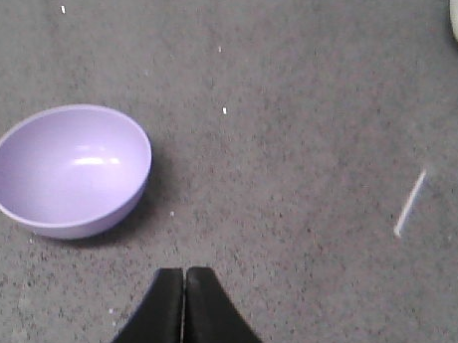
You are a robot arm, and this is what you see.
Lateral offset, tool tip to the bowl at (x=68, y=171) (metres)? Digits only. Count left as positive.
+0.104
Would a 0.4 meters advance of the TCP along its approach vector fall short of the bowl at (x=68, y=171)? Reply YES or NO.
NO
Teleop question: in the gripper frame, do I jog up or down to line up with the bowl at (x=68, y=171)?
down
